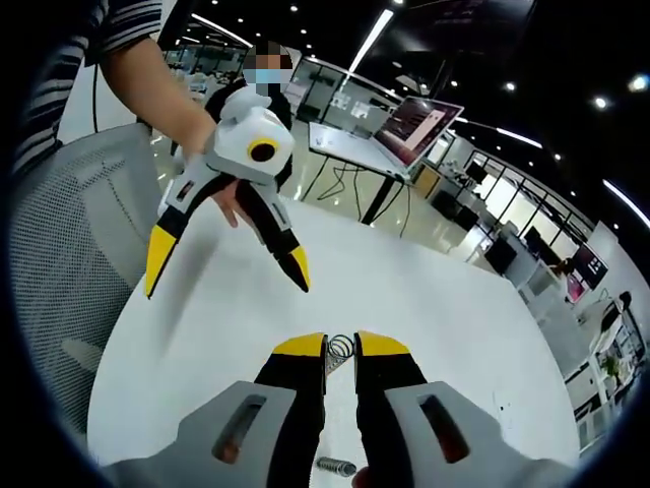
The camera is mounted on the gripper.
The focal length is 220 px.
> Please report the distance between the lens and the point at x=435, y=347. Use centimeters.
29.7 centimeters
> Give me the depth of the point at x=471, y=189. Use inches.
168.5 inches
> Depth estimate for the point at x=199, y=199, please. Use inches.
6.4 inches
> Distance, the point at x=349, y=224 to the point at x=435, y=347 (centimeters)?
33.4 centimeters
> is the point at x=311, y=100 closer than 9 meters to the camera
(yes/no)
yes
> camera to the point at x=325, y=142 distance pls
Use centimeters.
48.3 centimeters
